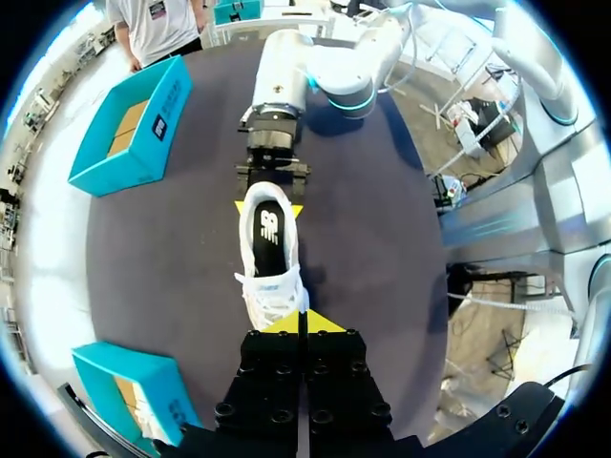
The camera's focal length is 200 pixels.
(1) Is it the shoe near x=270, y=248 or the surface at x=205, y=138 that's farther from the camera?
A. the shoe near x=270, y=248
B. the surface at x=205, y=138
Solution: B. the surface at x=205, y=138
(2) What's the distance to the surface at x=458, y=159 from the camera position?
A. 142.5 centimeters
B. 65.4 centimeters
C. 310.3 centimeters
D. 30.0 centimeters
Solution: A. 142.5 centimeters
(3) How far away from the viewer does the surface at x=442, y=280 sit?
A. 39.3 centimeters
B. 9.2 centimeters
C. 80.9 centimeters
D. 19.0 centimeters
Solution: A. 39.3 centimeters
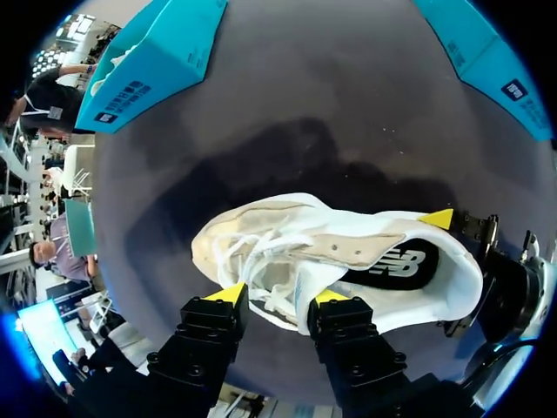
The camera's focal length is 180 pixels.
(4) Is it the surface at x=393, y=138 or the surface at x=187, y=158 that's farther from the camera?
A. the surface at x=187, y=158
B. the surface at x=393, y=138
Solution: A. the surface at x=187, y=158
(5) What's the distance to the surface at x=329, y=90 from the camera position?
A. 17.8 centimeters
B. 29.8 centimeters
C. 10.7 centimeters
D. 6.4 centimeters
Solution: A. 17.8 centimeters
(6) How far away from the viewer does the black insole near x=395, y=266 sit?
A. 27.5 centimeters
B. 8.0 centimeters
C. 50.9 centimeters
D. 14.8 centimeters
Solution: D. 14.8 centimeters
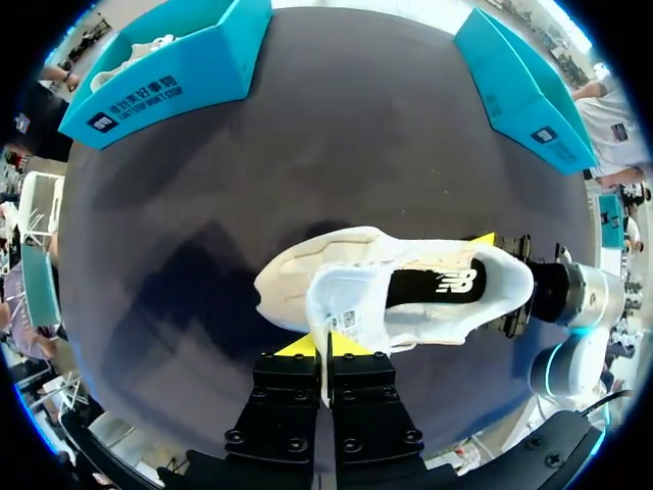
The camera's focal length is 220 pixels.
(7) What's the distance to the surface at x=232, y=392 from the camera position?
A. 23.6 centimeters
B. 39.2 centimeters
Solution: A. 23.6 centimeters
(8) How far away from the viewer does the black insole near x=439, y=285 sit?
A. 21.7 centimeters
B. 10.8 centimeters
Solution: A. 21.7 centimeters
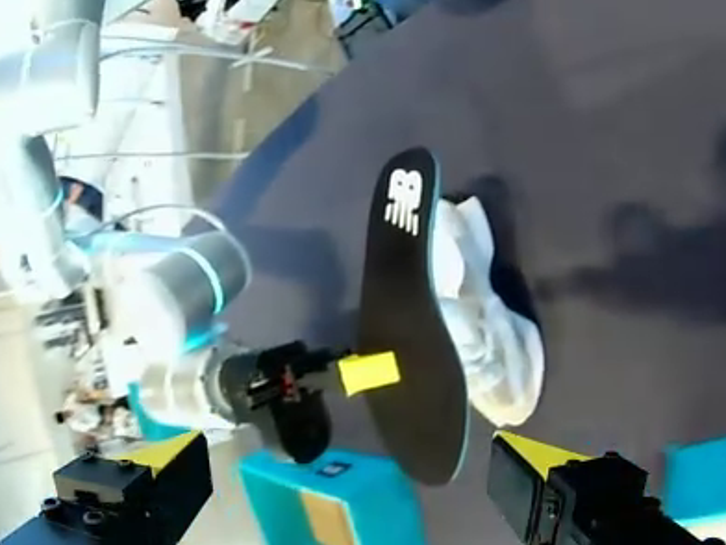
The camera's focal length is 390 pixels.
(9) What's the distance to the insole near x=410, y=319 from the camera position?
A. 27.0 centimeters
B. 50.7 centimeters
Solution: A. 27.0 centimeters
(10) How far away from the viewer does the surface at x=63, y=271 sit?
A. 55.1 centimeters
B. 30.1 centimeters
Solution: A. 55.1 centimeters
